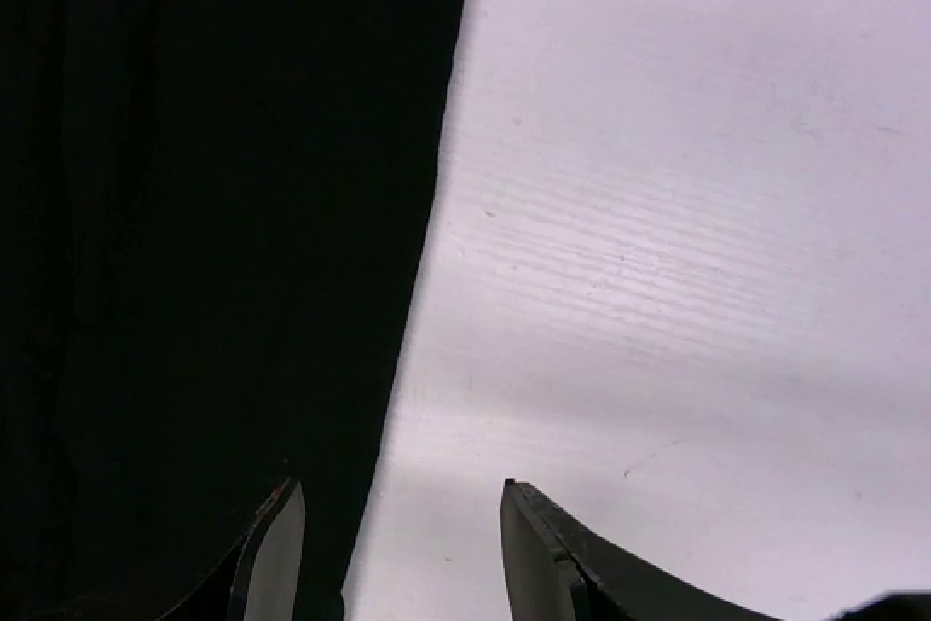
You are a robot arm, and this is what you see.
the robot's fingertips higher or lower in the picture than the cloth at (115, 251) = lower
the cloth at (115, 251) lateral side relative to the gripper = left
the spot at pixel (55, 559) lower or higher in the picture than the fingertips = lower
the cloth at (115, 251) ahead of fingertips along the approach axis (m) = 0.075
